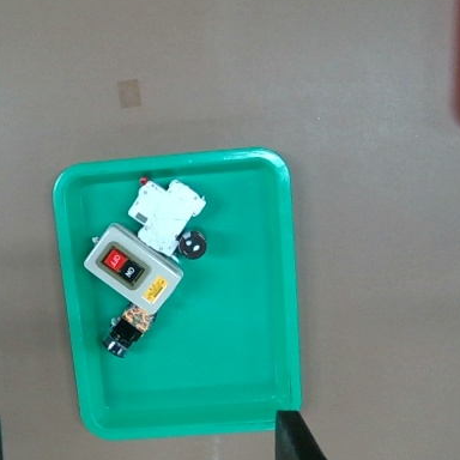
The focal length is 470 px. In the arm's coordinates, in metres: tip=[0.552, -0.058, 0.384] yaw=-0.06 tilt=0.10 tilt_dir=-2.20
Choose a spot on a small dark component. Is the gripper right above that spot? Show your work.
Small dark component: pixel (192, 246)
Spot straight below the gripper: (177, 250)
Gap right in the picture ≈ 0.017 m
Gap up in the picture ≈ 0.004 m
Picture right, in the arm's axes = (cos(yaw), sin(yaw)) = (cos(-0.06), sin(-0.06)) = (0.998, -0.060)
Picture up, in the arm's axes = (-sin(yaw), cos(yaw)) = (0.060, 0.998)
Move = gap right · picture right + gap up · picture up = 0.017 · (0.998, -0.060) + 0.004 · (0.060, 0.998) = (0.017, 0.003) m
Goal = tip + move = (0.552, -0.058) + (0.017, 0.003) = (0.569, -0.055) m
Length of the move = √(0.017² + 0.003²) = 0.017 m
Lined up (within 0.02 m)? 0.017 < 0.02, so yes
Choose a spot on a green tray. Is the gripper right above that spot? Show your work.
Green tray: pixel (212, 369)
Spot straight below the gripper: (177, 250)
Gap right in the picture ≈ 0.039 m
Gap up in the picture ≈ -0.158 m
Picture right, in the arm's axes = (cos(yaw), sin(yaw)) = (cos(-0.06), sin(-0.06)) = (0.998, -0.060)
Picture up, in the arm's axes = (-sin(yaw), cos(yaw)) = (0.060, 0.998)
Move = gap right · picture right + gap up · picture up = 0.039 · (0.998, -0.060) + (-0.158) · (0.060, 0.998) = (0.029, -0.160) m
Goal = tip + move = (0.552, -0.058) + (0.029, -0.160) = (0.581, -0.218) m
Length of the move = √(0.029² + (-0.160)²) = 0.163 m
Lined up (within 0.02 m)? 0.163 ≥ 0.02, so no
